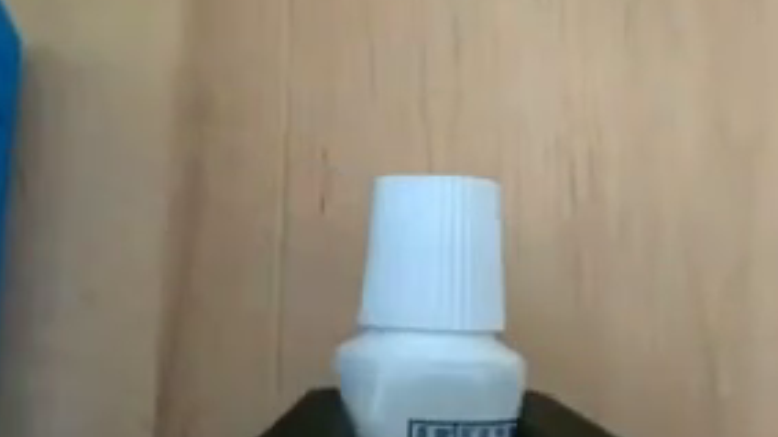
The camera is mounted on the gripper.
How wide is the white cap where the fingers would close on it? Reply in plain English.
Best guess: 1.5 cm.
